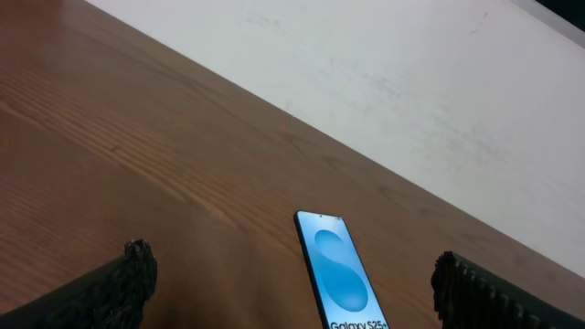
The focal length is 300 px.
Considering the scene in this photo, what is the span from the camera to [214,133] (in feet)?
1.427

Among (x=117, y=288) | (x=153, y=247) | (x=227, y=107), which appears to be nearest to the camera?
(x=117, y=288)

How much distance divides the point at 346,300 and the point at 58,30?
21.98 inches

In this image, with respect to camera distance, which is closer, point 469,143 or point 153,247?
point 153,247

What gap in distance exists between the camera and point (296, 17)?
1.735 feet

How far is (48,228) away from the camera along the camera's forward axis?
229 mm

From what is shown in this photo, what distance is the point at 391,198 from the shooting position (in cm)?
54.2

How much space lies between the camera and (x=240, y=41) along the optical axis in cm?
56.3

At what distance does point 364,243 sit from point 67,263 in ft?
1.059

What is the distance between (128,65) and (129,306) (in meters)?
0.483

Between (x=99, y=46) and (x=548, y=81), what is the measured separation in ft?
2.499

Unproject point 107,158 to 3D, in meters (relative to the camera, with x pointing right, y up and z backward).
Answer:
(-0.196, 0.007, -0.307)

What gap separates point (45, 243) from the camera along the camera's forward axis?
0.721 feet

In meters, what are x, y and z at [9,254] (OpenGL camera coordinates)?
(-0.198, -0.062, -0.204)

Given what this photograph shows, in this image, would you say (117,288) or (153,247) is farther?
(153,247)

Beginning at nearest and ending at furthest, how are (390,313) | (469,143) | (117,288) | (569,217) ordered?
(117,288) < (390,313) < (469,143) < (569,217)

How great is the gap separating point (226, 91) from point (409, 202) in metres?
0.405

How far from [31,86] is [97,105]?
6.5 cm

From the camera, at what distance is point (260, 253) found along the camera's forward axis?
308 millimetres

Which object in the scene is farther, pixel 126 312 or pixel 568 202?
pixel 568 202

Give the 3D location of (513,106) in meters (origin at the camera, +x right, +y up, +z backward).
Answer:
(0.403, 0.108, -0.544)

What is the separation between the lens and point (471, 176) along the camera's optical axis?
62.2cm

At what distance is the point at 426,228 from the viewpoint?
522mm
